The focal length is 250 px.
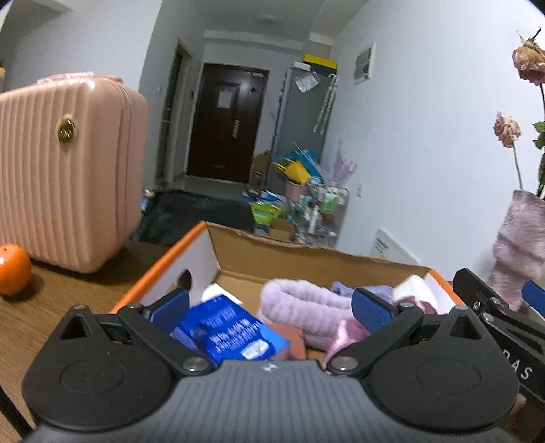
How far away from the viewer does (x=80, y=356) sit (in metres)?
0.05

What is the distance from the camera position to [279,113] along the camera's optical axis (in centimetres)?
257.2

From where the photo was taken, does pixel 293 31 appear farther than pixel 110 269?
Yes

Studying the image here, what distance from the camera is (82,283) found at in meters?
0.24

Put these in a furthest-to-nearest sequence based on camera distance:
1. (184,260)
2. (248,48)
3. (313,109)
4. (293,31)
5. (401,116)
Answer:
1. (248,48)
2. (293,31)
3. (313,109)
4. (401,116)
5. (184,260)

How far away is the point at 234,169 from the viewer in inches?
176.56

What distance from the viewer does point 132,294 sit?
0.516ft

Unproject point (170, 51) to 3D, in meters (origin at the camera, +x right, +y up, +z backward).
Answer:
(-1.207, 2.119, -2.348)

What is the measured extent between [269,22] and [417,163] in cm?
334.6

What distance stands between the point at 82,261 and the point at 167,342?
0.25 meters

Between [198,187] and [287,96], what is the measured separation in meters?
2.10

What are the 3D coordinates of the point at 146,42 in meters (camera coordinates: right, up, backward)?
(-1.204, 1.790, -1.755)

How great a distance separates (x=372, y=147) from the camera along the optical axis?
1.53 meters

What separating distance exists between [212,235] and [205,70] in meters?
4.54

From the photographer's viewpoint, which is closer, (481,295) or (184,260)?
(481,295)

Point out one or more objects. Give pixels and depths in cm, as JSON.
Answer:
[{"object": "cardboard box", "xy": [307, 259], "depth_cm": 32.3}, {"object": "fluffy lilac slipper", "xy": [300, 307], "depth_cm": 21.9}, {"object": "blue packet", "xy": [225, 331], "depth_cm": 16.4}, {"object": "table", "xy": [68, 300], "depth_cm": 20.9}]

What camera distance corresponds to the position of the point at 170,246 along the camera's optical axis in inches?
40.24

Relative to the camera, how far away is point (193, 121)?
13.411 feet
